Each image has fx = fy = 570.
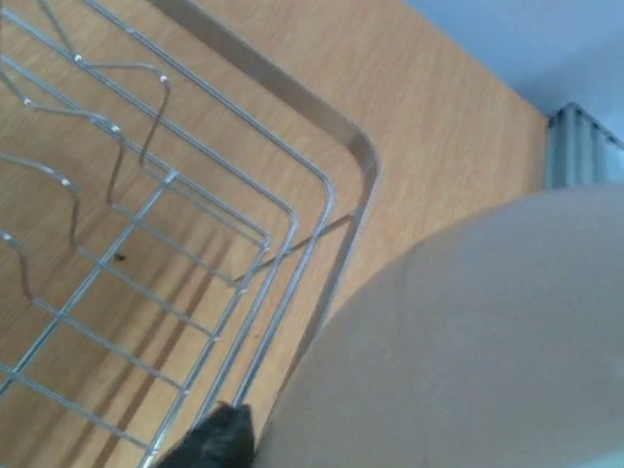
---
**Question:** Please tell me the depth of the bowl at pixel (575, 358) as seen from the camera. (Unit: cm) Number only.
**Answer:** 5.7

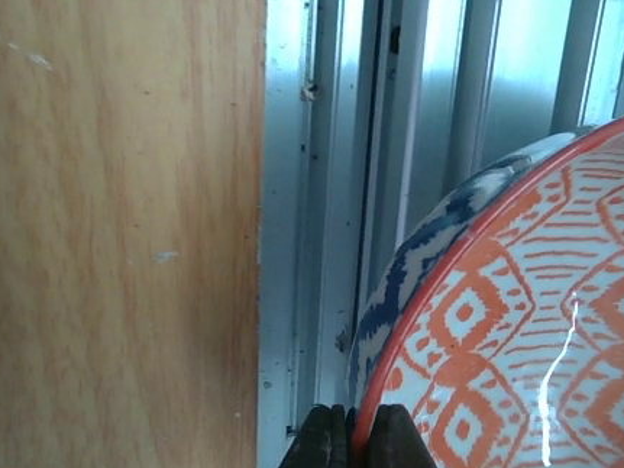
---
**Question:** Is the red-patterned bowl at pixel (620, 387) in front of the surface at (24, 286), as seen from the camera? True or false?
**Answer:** false

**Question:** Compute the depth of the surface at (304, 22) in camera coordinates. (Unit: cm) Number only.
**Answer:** 12.1

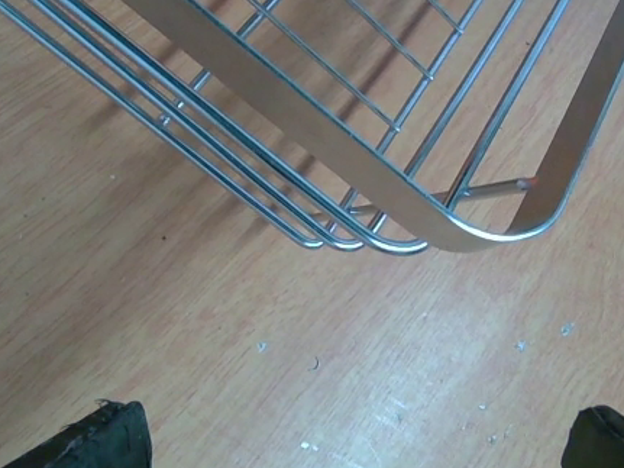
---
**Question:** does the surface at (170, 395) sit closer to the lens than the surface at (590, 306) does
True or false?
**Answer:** true

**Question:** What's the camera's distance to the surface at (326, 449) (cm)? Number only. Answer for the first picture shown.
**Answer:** 6.7

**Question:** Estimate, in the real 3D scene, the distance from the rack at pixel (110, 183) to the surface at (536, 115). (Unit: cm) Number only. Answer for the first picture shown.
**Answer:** 49.4

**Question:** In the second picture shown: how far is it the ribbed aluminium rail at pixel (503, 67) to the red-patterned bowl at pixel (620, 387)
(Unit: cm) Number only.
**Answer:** 8.7

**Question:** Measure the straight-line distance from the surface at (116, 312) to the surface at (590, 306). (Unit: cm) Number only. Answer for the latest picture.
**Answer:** 21.4

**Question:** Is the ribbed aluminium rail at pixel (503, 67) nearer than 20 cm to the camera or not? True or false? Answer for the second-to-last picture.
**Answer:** true

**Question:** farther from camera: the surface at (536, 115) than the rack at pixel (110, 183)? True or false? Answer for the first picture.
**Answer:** true

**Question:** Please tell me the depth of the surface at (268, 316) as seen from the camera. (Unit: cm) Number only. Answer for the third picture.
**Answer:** 20.5

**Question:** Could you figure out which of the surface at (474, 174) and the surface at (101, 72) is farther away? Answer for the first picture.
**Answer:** surface at (474, 174)

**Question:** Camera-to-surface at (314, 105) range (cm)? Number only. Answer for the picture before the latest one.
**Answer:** 12.8

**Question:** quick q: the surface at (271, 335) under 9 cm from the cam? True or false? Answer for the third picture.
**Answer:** false

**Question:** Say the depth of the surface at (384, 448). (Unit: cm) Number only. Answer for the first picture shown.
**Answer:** 6.1

